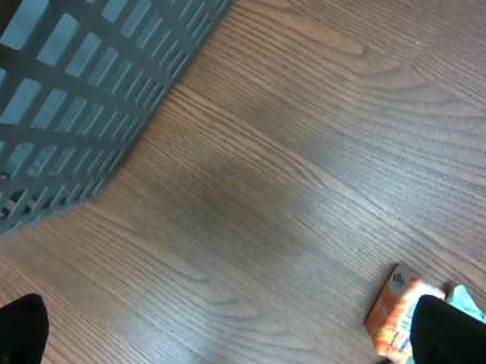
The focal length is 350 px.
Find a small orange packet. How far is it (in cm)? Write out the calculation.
Pixel: (389, 319)
Edges: (378, 354), (421, 280)
Size in the image = sqrt((421 - 378)^2 + (354 - 280)^2) = 86 px
True size: about 7.4 cm
Distance from the camera = focal length * true size / size in the image = 350 * 7.4 / 86 = 30.1 cm
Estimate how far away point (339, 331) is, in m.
0.35
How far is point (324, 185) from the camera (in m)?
0.35
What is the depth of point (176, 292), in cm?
38.1
